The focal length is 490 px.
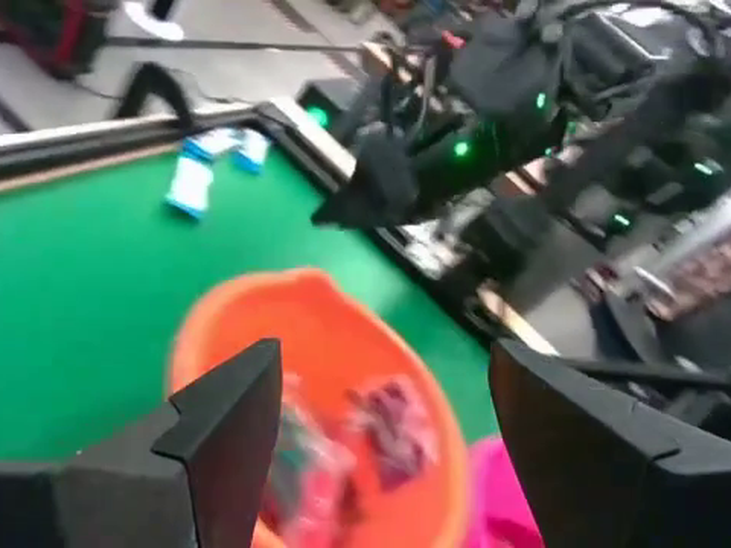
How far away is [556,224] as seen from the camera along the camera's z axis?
604 mm

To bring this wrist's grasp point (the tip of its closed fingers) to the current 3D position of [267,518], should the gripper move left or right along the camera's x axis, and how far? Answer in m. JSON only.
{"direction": "left", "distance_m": 0.054}

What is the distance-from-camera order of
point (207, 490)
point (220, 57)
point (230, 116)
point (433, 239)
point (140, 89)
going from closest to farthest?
point (207, 490) < point (140, 89) < point (230, 116) < point (433, 239) < point (220, 57)

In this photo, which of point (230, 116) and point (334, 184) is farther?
point (334, 184)

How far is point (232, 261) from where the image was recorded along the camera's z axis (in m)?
0.475

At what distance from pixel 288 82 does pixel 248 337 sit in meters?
3.424

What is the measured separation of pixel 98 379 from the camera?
0.315m

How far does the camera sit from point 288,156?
2.257ft

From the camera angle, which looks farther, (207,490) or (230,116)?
(230,116)

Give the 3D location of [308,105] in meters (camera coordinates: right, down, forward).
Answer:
(-0.259, -0.759, 2.222)

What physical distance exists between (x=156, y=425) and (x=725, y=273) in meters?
4.686

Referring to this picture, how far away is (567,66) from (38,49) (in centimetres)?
215.9

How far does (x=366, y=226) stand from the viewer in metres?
0.403

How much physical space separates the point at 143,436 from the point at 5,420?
0.898ft

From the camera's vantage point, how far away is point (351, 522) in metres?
0.297

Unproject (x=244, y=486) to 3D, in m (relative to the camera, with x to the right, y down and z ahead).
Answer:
(-0.020, 0.034, 0.079)

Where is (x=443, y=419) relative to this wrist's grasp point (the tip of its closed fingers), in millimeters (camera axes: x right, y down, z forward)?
(40, 66, 182)

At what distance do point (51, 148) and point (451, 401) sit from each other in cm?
46.2

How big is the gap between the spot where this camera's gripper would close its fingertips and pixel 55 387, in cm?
27.4

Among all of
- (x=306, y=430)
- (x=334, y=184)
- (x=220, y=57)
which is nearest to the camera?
(x=306, y=430)

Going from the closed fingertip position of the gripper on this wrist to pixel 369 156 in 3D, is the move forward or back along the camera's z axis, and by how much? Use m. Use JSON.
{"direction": "forward", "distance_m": 0.243}

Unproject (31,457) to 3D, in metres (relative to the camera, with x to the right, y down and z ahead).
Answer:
(-0.185, 0.101, 0.262)

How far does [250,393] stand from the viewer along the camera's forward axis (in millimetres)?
80

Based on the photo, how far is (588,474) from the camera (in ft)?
0.236

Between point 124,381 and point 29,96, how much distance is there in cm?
187.6

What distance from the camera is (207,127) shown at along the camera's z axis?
0.583m
